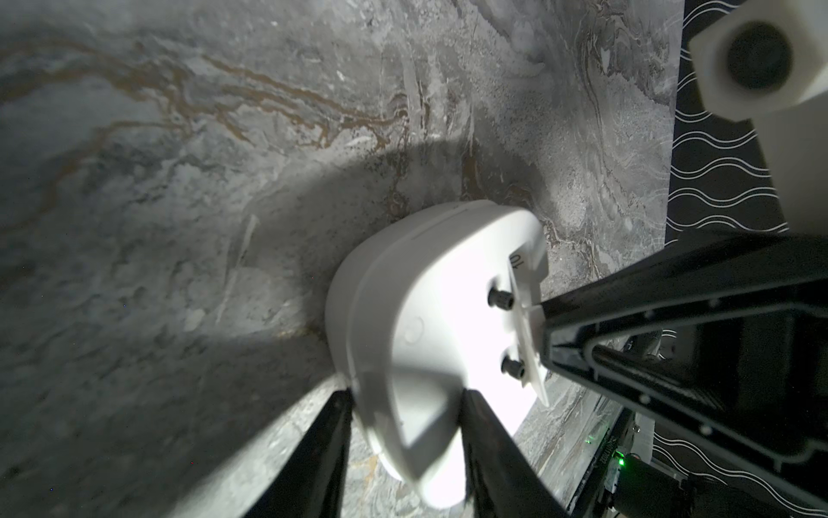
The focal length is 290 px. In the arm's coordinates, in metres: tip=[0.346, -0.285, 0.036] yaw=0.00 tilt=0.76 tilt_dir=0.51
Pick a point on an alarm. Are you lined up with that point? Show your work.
Alarm: pixel (422, 332)
Spot straight below the gripper: (408, 409)
Offset right in the image ≈ -0.006 m (measured in the arm's xy plane; from this camera angle, the point appears right of the landing spot)
Offset up in the image ≈ 0.031 m
Image right, in the arm's axes = (cos(yaw), sin(yaw)) = (cos(0.00), sin(0.00)) = (1.000, 0.000)
Image up, in the arm's axes = (-sin(yaw), cos(yaw)) = (0.000, 1.000)
Move = offset right × image right + offset up × image up = -0.006 × (1.000, 0.000) + 0.031 × (0.000, 1.000) = (-0.006, 0.031) m
Goal = tip + move = (0.346, -0.285) + (-0.006, 0.031) = (0.340, -0.254) m
Length of the move = √((-0.006)² + 0.031²) = 0.032 m
Lined up (within 0.02 m)? 0.032 ≥ 0.02, so no
